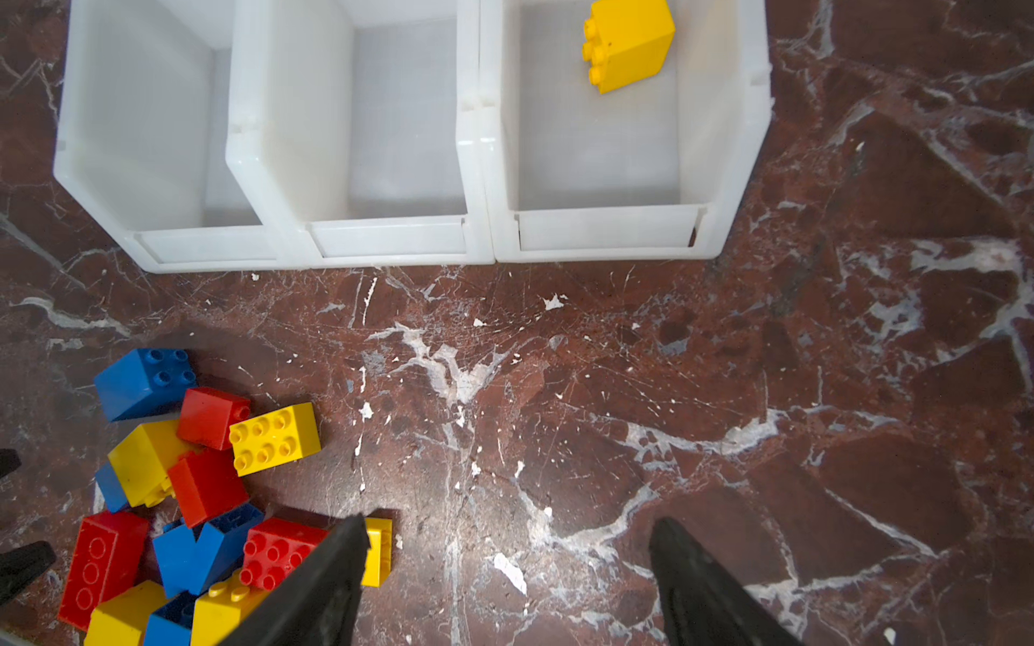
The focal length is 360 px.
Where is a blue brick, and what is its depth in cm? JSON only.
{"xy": [141, 386], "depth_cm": 24.0}
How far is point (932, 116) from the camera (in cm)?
20.7
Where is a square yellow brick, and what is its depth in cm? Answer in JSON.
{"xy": [278, 438], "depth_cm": 23.5}
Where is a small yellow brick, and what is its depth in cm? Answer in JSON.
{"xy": [378, 526], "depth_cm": 23.0}
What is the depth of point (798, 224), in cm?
21.4
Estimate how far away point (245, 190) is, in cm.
19.4
